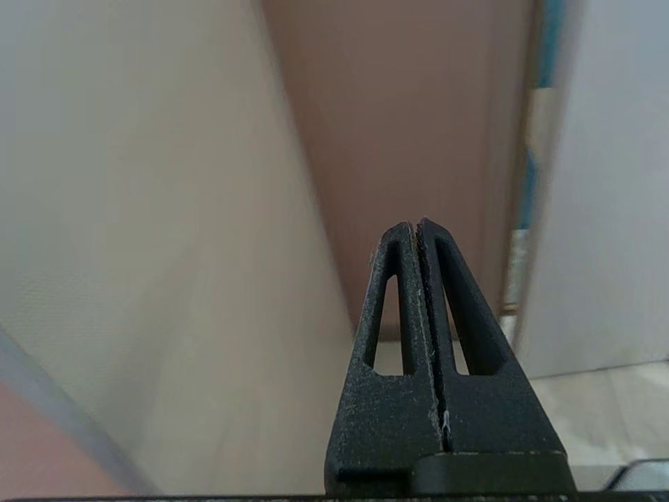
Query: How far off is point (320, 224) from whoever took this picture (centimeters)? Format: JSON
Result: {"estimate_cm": 67.8}
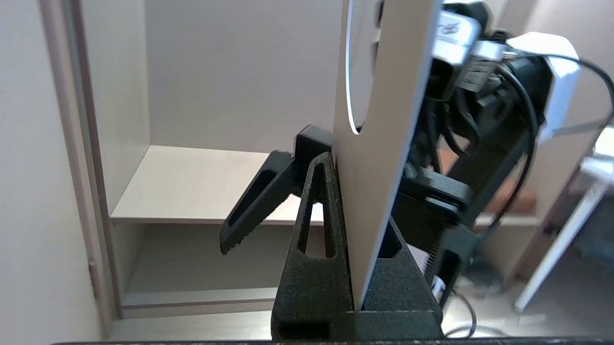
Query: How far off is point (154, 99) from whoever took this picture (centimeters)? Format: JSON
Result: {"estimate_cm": 104.4}
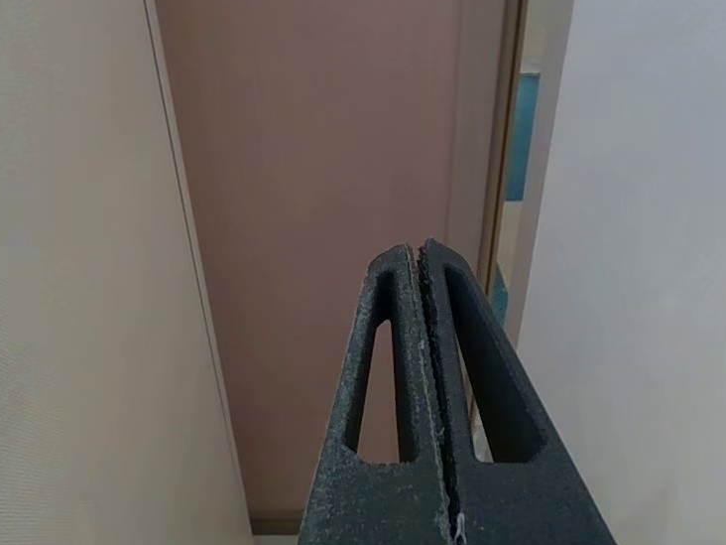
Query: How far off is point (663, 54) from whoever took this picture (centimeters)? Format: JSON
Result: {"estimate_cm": 45.2}
